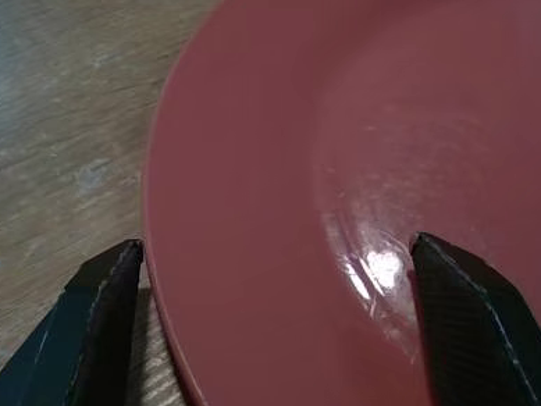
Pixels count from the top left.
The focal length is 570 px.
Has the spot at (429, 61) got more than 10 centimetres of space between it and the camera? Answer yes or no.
Yes.

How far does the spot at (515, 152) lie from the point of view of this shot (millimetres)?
About 134 millimetres.

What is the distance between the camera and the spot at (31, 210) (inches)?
About 5.1 inches.

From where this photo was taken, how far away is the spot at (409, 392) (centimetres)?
About 9.7 centimetres.

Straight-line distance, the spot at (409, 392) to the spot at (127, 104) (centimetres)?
About 10.4 centimetres.

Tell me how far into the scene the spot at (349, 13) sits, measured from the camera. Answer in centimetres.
About 14.8 centimetres.

